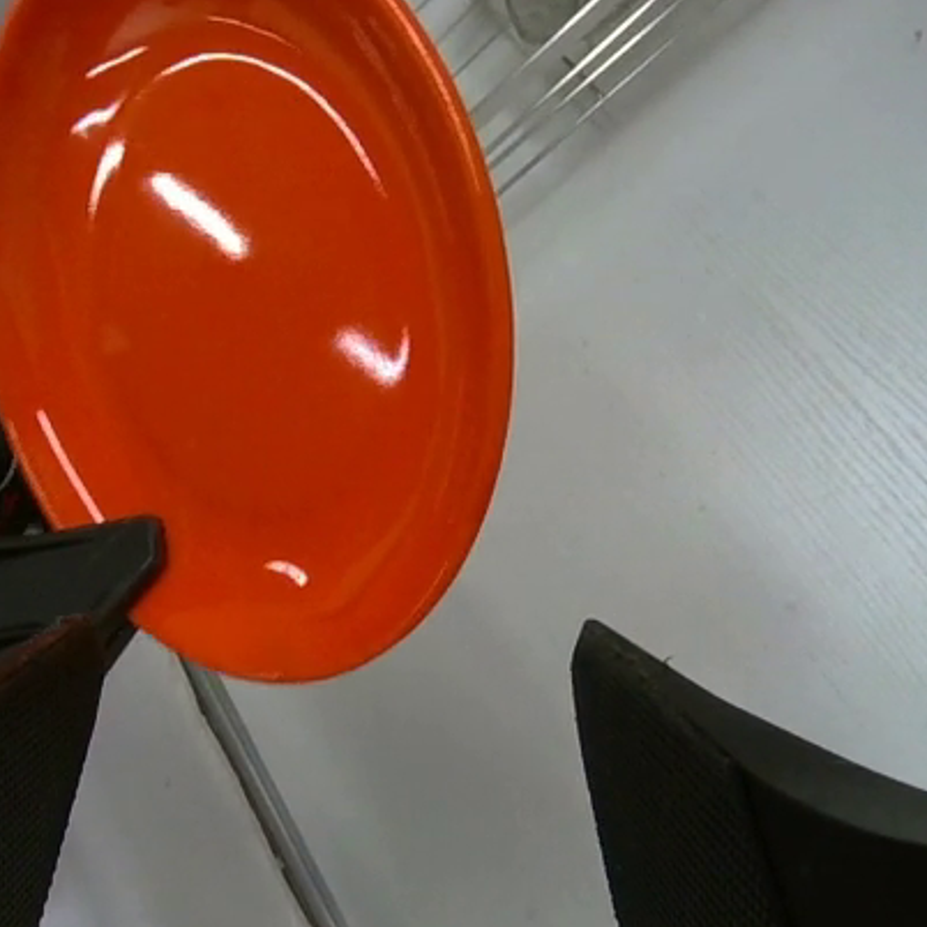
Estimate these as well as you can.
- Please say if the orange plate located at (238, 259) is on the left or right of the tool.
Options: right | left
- left
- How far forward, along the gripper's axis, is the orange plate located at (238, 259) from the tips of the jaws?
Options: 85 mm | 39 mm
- 85 mm
